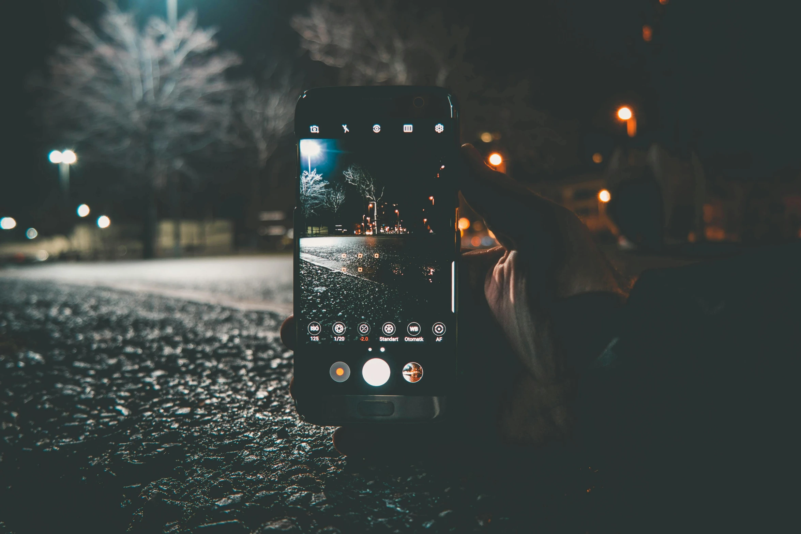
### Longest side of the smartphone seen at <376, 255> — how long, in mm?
150 mm

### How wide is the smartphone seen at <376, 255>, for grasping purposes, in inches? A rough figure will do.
3 in

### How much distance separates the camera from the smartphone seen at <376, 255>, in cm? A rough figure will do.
29 cm

